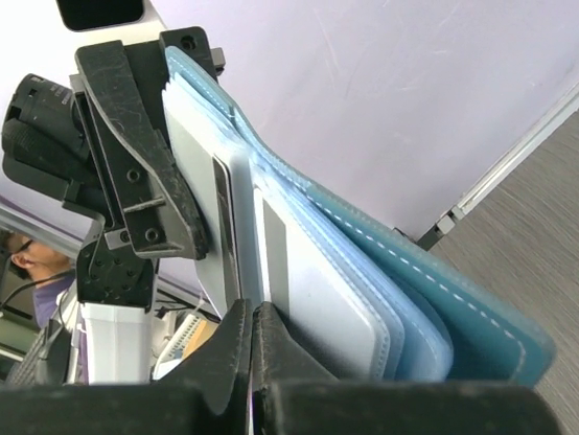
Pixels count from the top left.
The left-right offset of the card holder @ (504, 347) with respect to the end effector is 0.046 meters to the right.
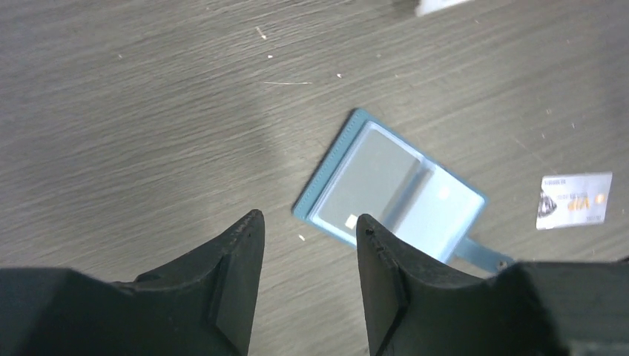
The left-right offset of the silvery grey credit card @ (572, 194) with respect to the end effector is 0.267 meters to the right.
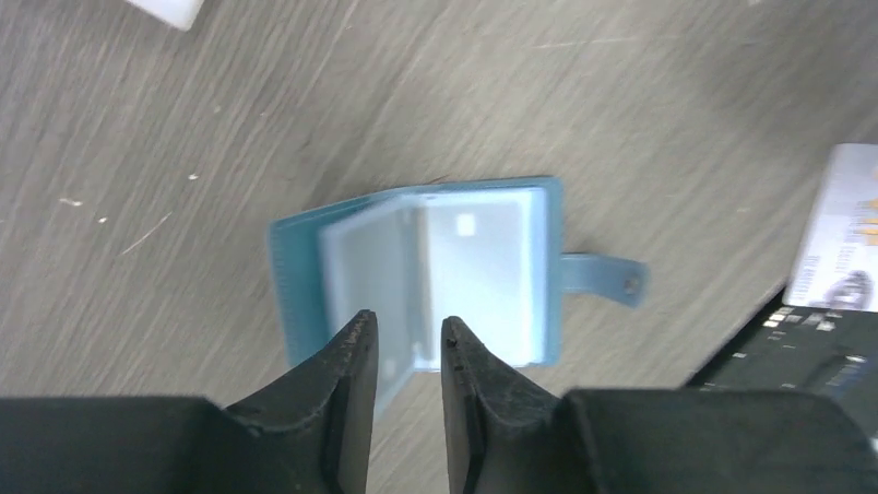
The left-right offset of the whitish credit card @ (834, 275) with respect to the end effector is 0.225 meters to the right.
